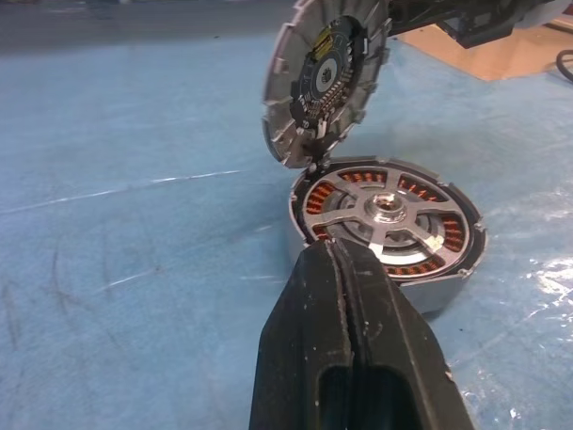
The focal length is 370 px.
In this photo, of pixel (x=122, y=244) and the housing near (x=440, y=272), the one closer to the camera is the housing near (x=440, y=272).
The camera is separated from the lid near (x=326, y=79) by 175 millimetres.
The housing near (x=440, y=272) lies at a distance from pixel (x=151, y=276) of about 131 millimetres.
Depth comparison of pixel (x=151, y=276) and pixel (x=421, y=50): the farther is pixel (x=421, y=50).
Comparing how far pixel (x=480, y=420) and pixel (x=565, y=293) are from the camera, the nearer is pixel (x=480, y=420).
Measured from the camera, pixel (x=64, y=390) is 135 millimetres away.
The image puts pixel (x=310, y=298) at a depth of 70 millimetres.
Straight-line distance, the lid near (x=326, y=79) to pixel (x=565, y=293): 159 millimetres.
